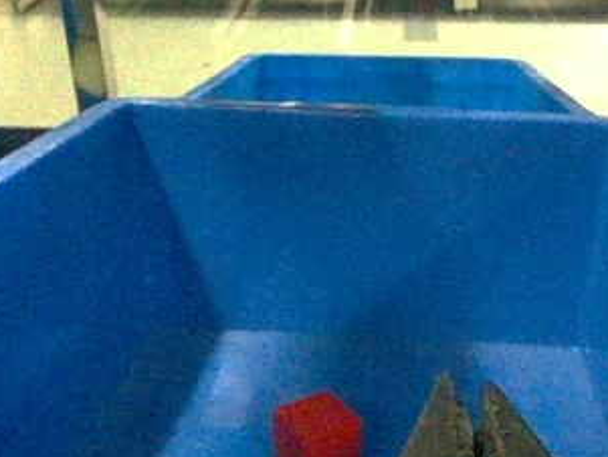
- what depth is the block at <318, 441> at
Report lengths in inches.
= 16.6
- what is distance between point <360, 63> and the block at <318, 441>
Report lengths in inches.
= 23.6
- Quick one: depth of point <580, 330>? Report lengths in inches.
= 21.7
